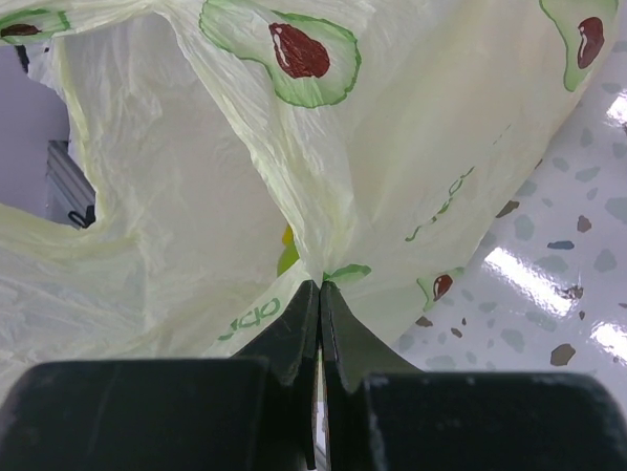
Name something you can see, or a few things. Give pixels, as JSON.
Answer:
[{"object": "bag", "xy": [420, 141]}]

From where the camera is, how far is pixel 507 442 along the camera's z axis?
0.030 metres

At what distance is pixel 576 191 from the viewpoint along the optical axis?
0.270 metres

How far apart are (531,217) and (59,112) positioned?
84.5 cm

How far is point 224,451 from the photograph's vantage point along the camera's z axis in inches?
1.19

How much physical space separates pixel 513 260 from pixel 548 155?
0.079 m

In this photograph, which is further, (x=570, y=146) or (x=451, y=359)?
(x=451, y=359)

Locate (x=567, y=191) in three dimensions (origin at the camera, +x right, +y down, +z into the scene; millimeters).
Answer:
(172, -30, 273)

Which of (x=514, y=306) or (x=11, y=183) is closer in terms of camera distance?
(x=514, y=306)

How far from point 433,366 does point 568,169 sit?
194mm

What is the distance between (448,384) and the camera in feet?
0.107

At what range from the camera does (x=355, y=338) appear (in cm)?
9.4

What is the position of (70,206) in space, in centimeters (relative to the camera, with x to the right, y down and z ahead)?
(-47.2, -5.7, 80.8)

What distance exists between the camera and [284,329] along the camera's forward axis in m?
0.098

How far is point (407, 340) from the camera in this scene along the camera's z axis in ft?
1.218

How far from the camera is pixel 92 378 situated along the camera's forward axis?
33 millimetres

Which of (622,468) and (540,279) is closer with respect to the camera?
(622,468)

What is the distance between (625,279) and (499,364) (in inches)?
4.35
